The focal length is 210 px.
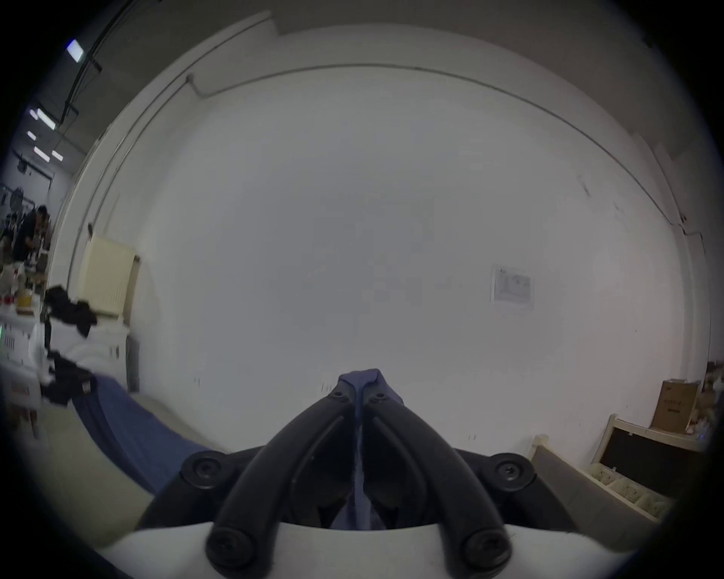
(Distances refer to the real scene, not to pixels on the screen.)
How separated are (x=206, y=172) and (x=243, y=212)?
0.55 meters

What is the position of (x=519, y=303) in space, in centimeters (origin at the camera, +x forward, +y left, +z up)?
(72.8, -64.5, -5.6)

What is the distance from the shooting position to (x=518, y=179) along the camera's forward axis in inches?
32.31

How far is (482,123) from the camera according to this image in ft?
2.96

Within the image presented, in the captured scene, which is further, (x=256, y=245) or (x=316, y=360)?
(x=256, y=245)

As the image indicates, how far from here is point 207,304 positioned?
82.3 cm

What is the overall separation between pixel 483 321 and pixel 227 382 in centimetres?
108.3

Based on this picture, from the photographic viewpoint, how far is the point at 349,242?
816mm

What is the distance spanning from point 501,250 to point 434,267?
320mm

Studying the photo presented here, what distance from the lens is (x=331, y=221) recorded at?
836mm

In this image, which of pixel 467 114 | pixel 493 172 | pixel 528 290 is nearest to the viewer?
pixel 528 290

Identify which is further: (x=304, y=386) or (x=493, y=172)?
(x=493, y=172)

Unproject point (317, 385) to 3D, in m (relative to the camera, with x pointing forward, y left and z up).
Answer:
(0.735, 0.166, -0.352)

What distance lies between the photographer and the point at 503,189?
81.4 centimetres

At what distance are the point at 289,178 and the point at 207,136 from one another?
105.8 cm

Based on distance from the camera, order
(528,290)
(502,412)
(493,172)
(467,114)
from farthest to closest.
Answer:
(467,114)
(493,172)
(528,290)
(502,412)

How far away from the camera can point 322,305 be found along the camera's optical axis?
0.78m

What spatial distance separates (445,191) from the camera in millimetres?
827

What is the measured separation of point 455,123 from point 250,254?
129.3cm

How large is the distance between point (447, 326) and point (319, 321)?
0.47 meters

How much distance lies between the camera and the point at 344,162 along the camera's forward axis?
0.89 meters

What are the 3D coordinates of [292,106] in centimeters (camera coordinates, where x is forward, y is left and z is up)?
(101.3, 45.4, 120.5)
